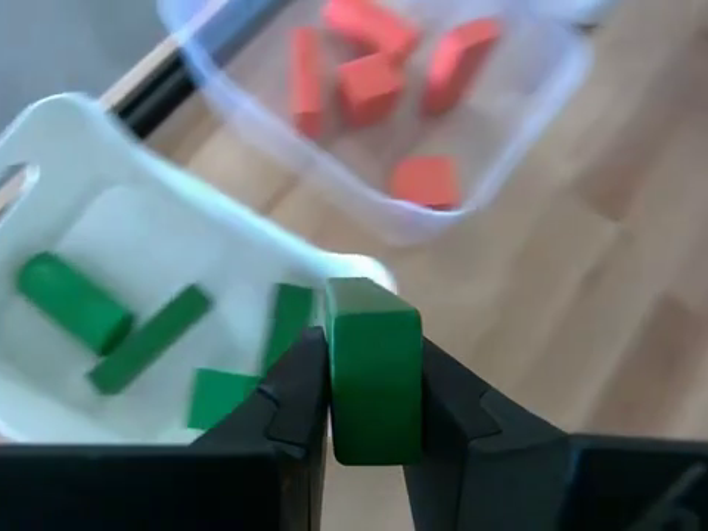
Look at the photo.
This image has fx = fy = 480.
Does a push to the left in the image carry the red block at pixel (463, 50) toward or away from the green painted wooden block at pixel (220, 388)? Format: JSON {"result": "toward"}
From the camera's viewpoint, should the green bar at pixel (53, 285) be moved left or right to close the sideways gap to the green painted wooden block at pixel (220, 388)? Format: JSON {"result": "right"}
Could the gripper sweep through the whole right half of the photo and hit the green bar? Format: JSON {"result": "no"}
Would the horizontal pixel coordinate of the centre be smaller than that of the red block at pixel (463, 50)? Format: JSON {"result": "yes"}
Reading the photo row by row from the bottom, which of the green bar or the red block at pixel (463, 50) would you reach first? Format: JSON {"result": "the green bar"}
